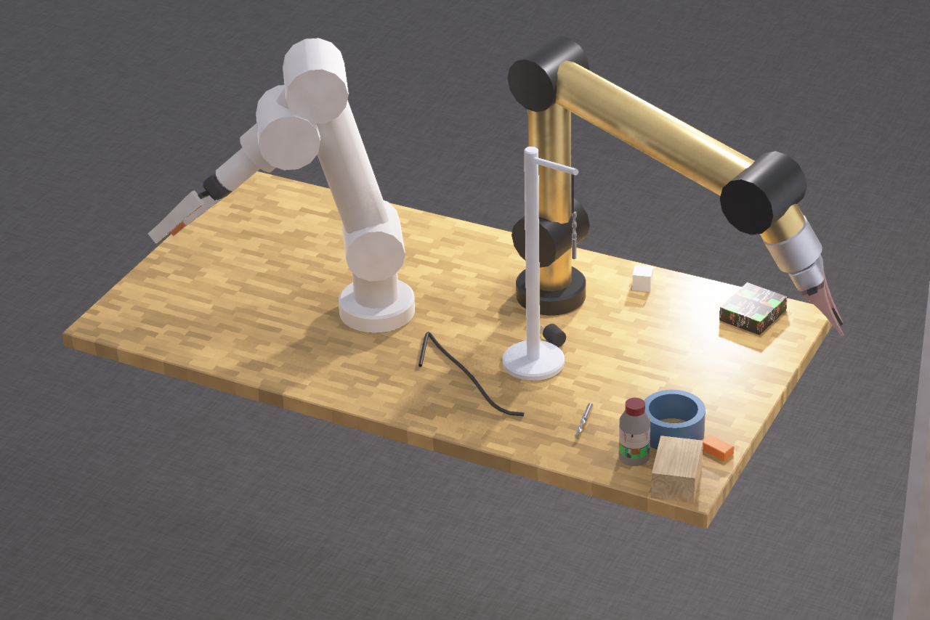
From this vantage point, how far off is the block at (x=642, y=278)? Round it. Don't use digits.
Twelve feet

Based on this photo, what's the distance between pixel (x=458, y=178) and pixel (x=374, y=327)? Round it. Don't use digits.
Seven feet

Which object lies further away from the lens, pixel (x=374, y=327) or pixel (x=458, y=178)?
Pixel (x=458, y=178)

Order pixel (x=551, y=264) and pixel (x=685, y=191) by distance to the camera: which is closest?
Pixel (x=551, y=264)

